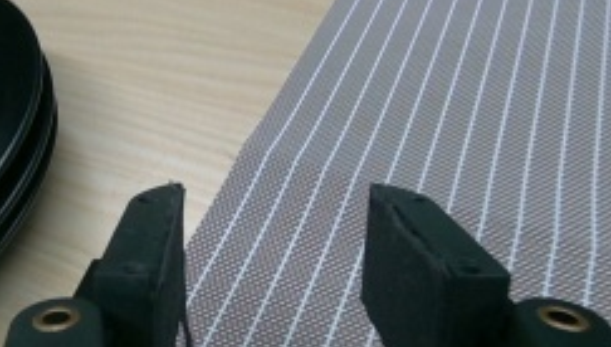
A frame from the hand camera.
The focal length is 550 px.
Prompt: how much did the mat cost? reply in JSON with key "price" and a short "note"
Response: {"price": null, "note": "can't tell the price from a photo"}

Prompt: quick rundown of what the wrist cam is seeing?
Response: A grey woven mat with white stripes lies on a light wood-grain surface, filling most of the right side. Part of a stack of round, dark, glossy items shows at the left edge. Two black gripper jaws come in from the bottom, with nothing visible between them except the mat and a bit of the wood.

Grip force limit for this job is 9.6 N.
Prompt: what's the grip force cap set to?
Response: 9.6 N

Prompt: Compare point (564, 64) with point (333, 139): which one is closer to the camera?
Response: Point (333, 139)

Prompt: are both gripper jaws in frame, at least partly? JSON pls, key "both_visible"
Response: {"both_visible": true}

